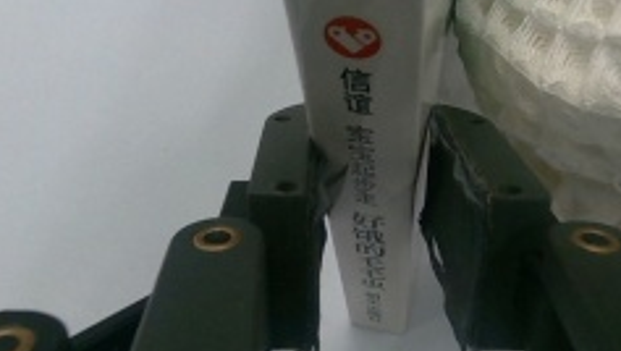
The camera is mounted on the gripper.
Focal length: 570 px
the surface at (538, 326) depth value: 8 centimeters
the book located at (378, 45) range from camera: 7 centimeters
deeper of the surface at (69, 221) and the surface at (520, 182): the surface at (69, 221)
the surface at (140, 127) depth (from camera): 21 centimeters
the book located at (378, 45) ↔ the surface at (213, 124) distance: 14 centimeters
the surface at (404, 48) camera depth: 7 centimeters
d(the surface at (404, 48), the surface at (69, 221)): 16 centimeters
